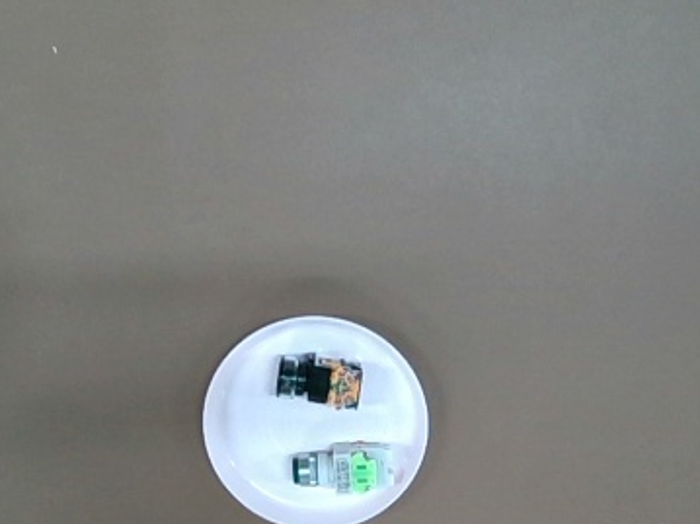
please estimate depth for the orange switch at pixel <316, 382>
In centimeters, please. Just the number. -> 60.7
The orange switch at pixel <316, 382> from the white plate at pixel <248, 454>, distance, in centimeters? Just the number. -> 9.2
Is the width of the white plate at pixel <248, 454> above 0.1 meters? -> yes
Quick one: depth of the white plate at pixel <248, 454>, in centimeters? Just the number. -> 63.8
